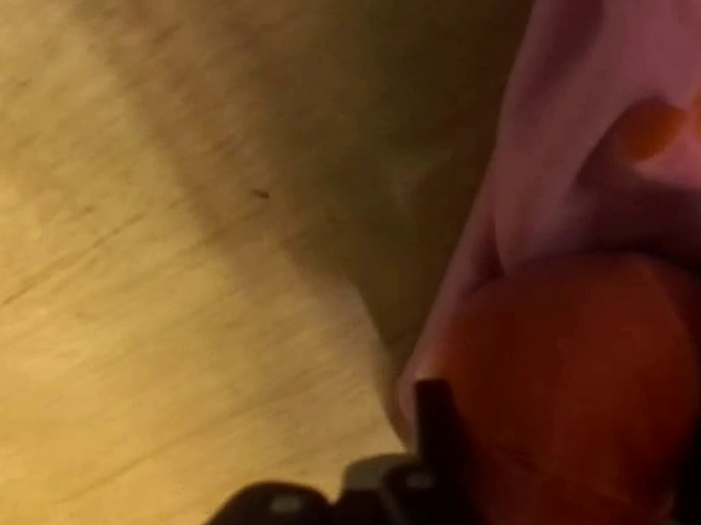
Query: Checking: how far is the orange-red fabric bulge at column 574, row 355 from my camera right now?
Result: About 14.0 centimeters.
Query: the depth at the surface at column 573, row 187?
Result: About 15.9 centimeters.
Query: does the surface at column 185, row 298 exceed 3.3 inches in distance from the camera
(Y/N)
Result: Y.
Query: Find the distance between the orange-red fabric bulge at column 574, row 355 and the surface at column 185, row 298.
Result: About 8.6 centimeters.
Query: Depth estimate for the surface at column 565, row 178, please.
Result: About 15.7 centimeters.
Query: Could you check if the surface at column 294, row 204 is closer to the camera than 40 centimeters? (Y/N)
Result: Y.
